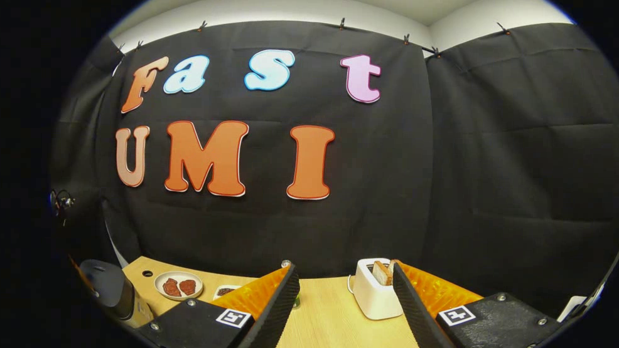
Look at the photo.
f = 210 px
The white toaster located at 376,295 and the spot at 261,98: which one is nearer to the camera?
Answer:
the white toaster located at 376,295
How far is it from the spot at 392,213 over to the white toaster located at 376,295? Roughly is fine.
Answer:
~19 inches
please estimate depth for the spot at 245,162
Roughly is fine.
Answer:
~30 inches
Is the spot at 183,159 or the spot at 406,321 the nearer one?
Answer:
the spot at 406,321
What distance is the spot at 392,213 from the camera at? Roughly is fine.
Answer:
~33 inches
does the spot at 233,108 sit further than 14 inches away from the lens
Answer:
yes
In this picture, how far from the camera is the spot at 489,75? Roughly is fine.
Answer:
~23 inches
